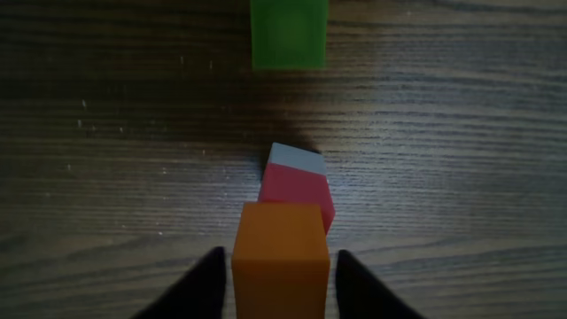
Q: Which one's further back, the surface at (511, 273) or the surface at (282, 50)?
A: The surface at (511, 273).
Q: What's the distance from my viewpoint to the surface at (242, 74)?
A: Approx. 12.9cm.
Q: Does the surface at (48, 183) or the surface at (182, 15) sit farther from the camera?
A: The surface at (48, 183).
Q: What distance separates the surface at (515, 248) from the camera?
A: Approx. 16.7cm.
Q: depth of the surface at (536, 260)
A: Approx. 17.0cm.
